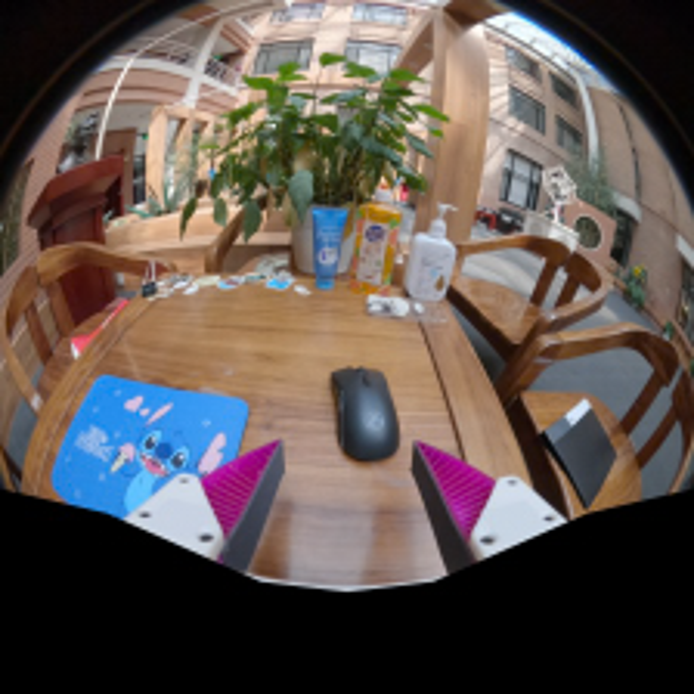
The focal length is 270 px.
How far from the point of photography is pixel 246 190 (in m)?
0.815

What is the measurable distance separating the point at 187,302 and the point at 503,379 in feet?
2.715

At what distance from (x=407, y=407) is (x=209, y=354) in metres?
0.269

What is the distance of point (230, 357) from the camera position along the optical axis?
0.342 metres

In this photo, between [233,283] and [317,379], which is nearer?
[317,379]

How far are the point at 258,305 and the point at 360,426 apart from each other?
0.312m

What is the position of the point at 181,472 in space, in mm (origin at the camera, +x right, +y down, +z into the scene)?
(-157, 119, 199)

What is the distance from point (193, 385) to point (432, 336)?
1.181 feet

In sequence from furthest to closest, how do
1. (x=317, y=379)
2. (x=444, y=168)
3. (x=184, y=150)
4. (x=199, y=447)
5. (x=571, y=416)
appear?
(x=184, y=150)
(x=444, y=168)
(x=571, y=416)
(x=317, y=379)
(x=199, y=447)

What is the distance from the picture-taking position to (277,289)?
20.14 inches

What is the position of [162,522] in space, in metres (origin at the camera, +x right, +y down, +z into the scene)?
(-0.065, 0.062, 0.061)

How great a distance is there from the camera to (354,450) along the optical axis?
0.236 metres

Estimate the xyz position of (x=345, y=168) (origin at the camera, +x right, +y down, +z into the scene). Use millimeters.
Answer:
(-6, -551, 713)

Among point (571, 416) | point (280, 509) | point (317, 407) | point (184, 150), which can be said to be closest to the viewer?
point (280, 509)

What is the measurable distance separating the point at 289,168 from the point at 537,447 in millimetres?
1042

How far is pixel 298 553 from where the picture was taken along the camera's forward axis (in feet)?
0.537

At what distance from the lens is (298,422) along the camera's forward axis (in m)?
0.273

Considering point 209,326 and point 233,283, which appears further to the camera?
point 233,283

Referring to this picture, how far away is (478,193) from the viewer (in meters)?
1.277

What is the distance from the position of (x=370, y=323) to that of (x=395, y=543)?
335 millimetres

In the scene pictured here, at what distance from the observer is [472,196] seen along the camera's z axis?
1.297m

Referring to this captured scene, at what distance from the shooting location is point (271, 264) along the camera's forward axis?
107.9cm

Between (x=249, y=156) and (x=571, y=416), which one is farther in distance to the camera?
(x=249, y=156)
